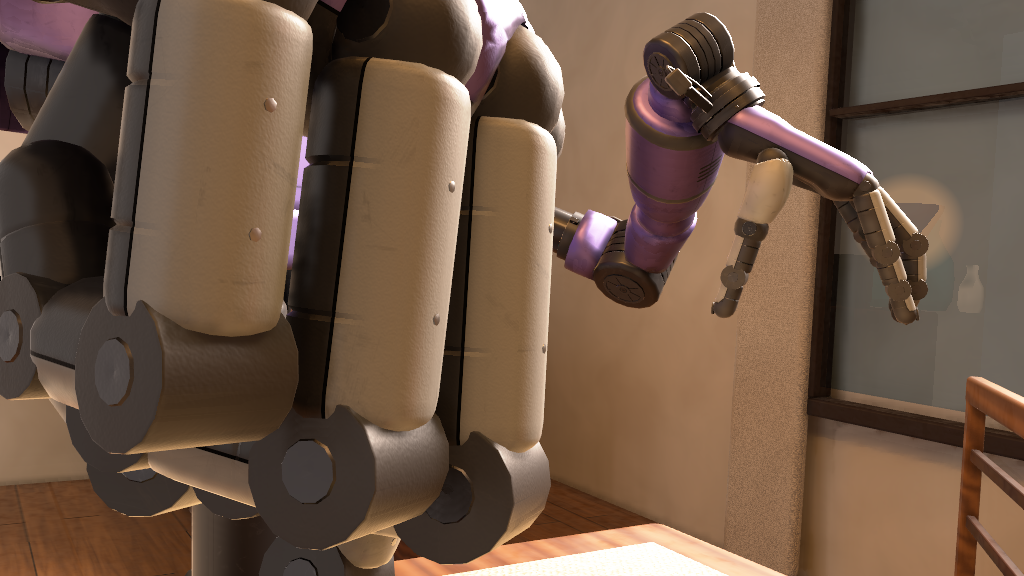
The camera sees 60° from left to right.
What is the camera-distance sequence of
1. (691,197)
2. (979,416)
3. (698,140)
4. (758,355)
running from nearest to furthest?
1. (698,140)
2. (691,197)
3. (979,416)
4. (758,355)

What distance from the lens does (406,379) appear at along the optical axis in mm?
152

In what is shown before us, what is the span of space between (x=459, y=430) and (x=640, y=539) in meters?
1.006

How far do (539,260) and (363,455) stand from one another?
0.194 feet

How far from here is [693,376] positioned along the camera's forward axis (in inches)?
143.70

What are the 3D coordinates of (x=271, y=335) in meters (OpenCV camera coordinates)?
(-0.038, 0.007, 0.139)

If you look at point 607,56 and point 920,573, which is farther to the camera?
point 607,56

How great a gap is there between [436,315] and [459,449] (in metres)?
0.034

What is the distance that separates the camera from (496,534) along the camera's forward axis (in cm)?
17.3

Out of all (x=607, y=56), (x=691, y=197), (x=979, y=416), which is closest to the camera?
(x=691, y=197)

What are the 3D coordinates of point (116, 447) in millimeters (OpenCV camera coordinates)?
(-57, 23, 128)

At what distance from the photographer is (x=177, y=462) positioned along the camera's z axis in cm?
16.4

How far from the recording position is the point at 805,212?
2985 mm

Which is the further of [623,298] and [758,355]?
[758,355]

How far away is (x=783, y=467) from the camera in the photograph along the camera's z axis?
9.938 ft

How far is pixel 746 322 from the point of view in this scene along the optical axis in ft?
10.468

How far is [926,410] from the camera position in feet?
9.100

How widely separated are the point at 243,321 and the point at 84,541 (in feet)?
11.528

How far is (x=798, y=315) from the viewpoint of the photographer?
299.6cm

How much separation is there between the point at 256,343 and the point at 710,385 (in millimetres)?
3553

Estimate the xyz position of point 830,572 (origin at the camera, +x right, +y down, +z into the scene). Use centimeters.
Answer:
(110.1, 98.4, 305.6)

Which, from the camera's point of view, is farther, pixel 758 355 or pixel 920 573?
pixel 758 355

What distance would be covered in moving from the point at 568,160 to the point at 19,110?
12.199 ft
